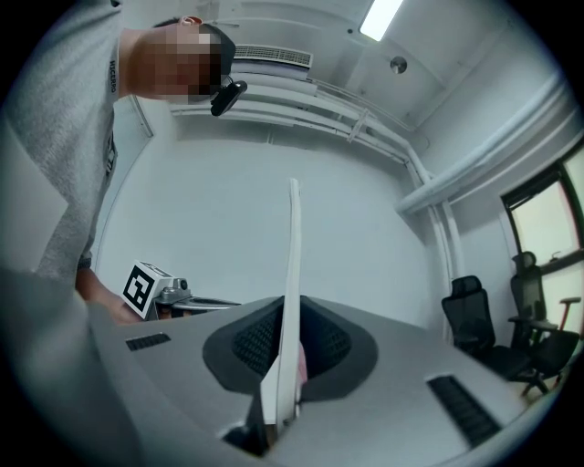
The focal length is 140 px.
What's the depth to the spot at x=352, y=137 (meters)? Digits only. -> 1.3
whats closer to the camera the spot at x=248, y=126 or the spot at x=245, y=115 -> spot at x=245, y=115
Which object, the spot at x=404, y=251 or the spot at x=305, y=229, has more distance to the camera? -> spot at x=404, y=251
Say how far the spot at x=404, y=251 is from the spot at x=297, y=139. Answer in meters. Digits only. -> 1.7
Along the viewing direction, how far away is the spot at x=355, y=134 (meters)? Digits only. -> 1.2
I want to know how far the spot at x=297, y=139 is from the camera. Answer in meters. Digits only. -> 1.3
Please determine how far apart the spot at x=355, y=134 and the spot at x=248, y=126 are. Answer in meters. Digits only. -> 1.2
